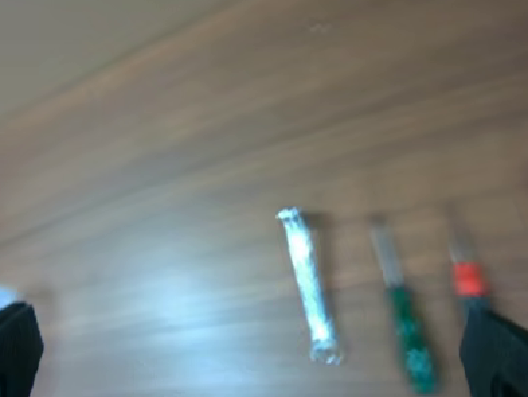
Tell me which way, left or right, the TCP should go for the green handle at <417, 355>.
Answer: right
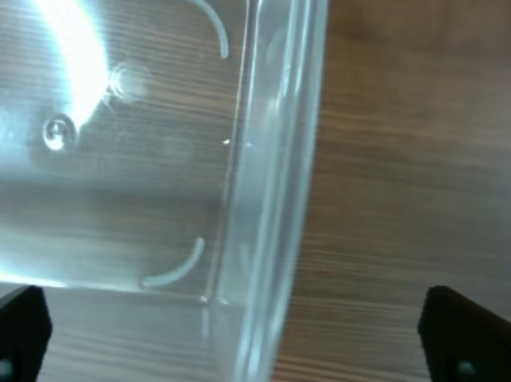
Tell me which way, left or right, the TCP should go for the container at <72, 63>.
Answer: left
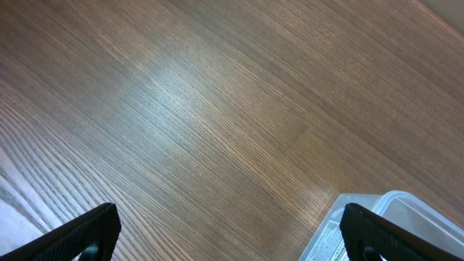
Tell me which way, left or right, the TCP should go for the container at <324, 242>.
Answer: right
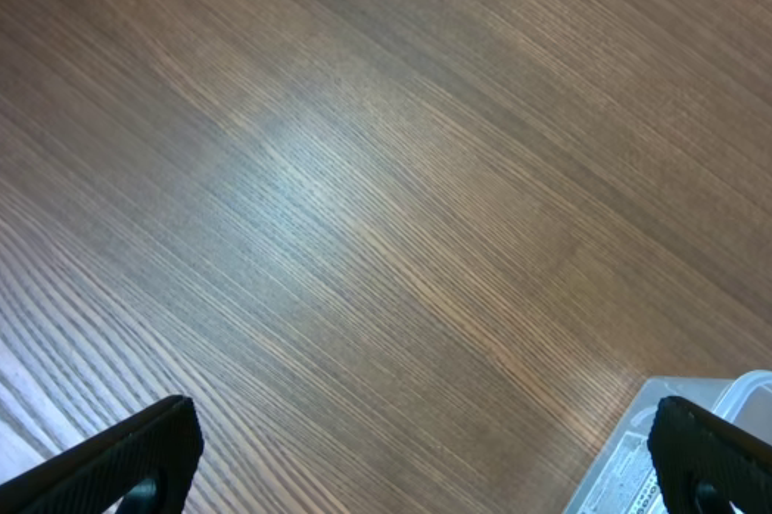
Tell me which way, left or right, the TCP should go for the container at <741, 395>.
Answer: right
